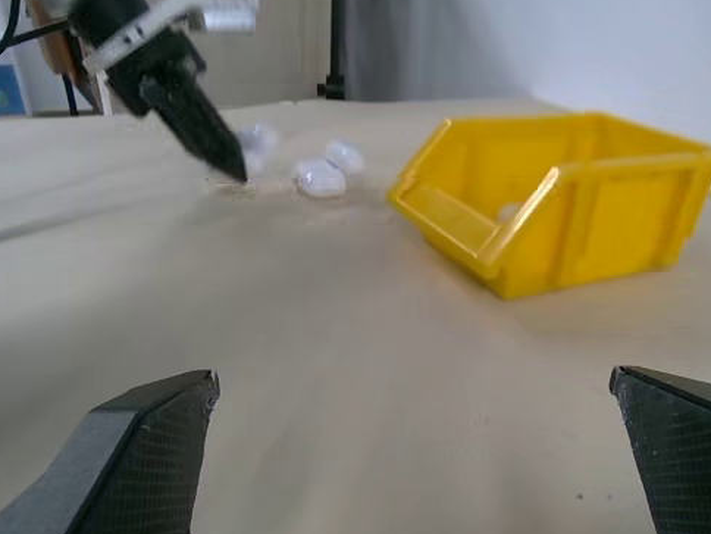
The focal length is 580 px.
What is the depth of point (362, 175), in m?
0.54
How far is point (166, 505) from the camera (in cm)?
7.8
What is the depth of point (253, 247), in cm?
40.5
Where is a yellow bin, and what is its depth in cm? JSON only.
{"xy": [545, 203], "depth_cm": 31.2}
